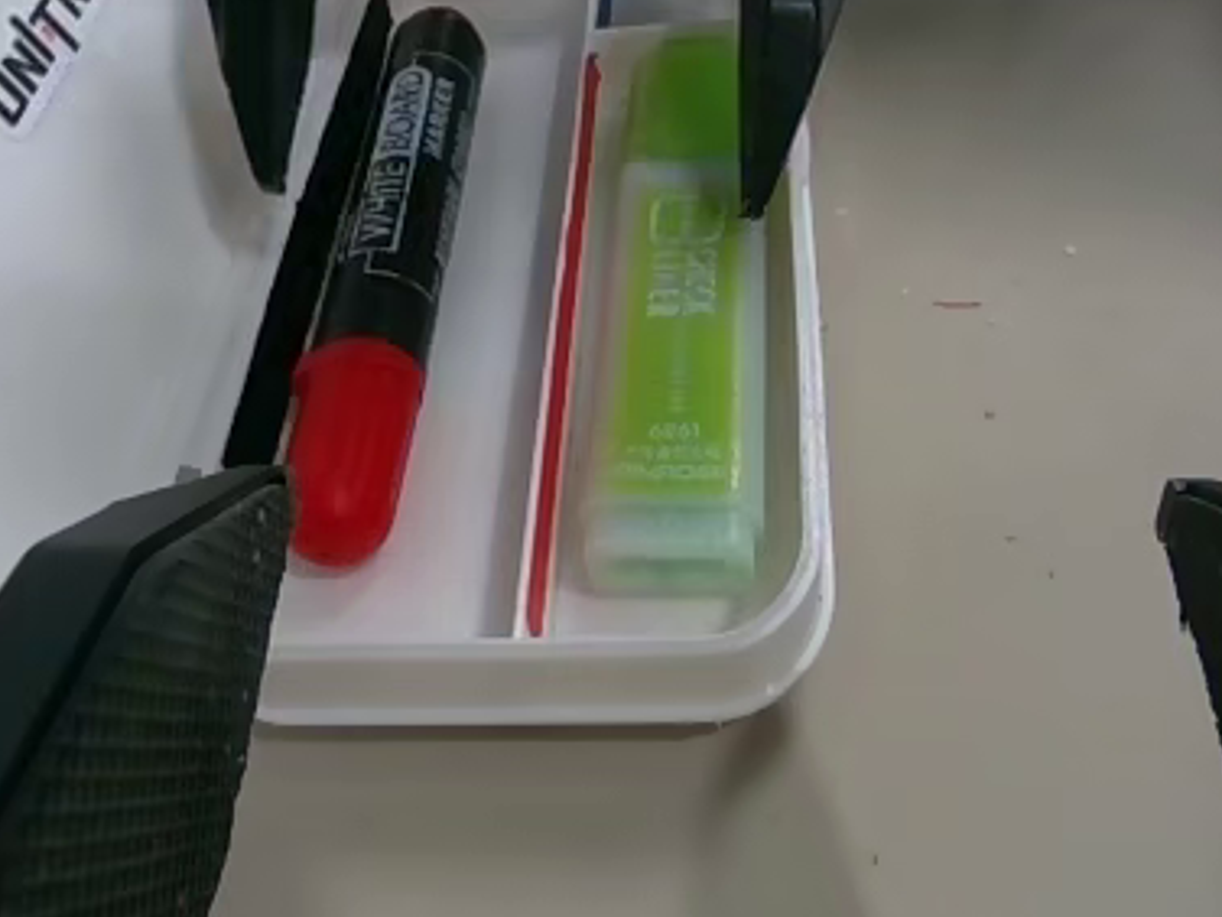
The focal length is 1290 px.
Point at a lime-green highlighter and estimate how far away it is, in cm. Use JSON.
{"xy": [680, 307], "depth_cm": 18.8}
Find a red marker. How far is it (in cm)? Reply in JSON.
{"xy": [372, 274], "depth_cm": 19.9}
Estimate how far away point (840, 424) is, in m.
0.192
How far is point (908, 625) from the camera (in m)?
0.169
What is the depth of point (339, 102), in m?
0.243
